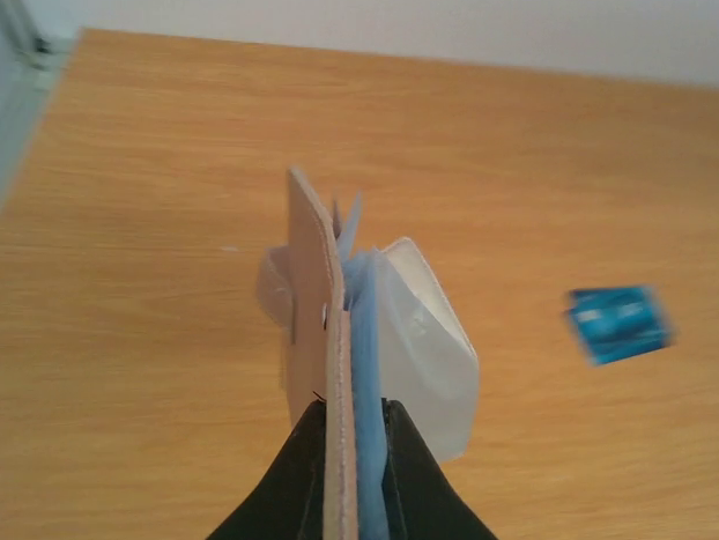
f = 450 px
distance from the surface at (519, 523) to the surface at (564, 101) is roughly 0.493 metres
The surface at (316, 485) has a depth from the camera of 0.065 metres.
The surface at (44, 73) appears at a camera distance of 0.503 metres.
